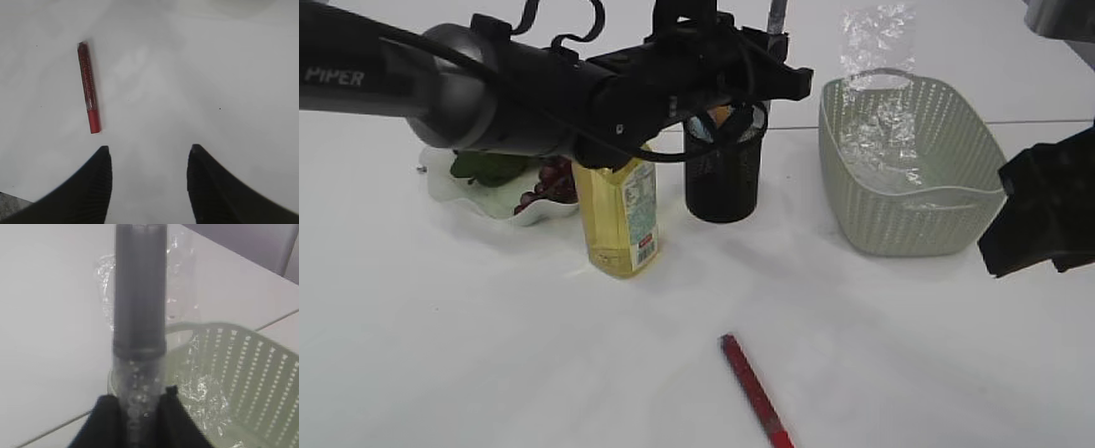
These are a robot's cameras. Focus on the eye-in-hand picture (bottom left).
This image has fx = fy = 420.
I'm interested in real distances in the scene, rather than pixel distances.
* **the point at [246, 263] → the point at [139, 346] length:** 0.611 m.
* **estimated depth of the point at [152, 316]:** 0.101 m.
* **measured depth of the point at [108, 309]:** 0.305 m.
* **the point at [139, 346] range from camera:** 0.101 m.
* **depth at the point at [246, 263]:** 0.680 m.
